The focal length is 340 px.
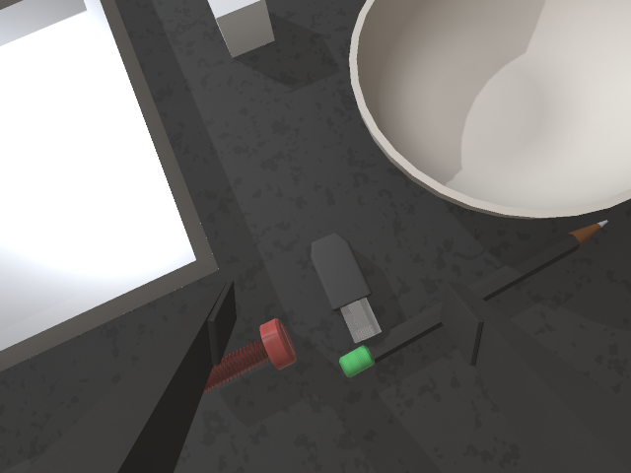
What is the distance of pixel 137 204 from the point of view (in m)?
0.166

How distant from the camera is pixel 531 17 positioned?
0.165m

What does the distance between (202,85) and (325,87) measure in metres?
0.066

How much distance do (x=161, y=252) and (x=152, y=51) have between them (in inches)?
4.60

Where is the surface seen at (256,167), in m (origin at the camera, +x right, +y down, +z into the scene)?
(-0.029, -0.034, 0.169)

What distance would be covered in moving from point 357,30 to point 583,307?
148mm

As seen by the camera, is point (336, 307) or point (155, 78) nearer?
point (336, 307)

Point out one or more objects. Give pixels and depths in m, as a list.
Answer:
- plug (345, 285): 0.140 m
- bolt (255, 355): 0.135 m
- block (243, 24): 0.170 m
- pencil (481, 287): 0.140 m
- bowl (501, 100): 0.164 m

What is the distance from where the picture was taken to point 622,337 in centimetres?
13.9

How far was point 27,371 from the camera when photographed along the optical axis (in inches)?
6.04

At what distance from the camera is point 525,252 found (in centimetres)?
15.0

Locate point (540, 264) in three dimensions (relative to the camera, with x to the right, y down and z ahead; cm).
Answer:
(9.2, 1.1, 14.0)

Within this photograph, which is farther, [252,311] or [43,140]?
[43,140]

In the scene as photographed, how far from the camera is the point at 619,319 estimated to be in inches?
5.52

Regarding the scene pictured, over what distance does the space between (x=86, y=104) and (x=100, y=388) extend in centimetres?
14.3

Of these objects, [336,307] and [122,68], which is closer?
[336,307]

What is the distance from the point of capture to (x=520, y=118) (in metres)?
0.161

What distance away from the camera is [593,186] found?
0.439 ft
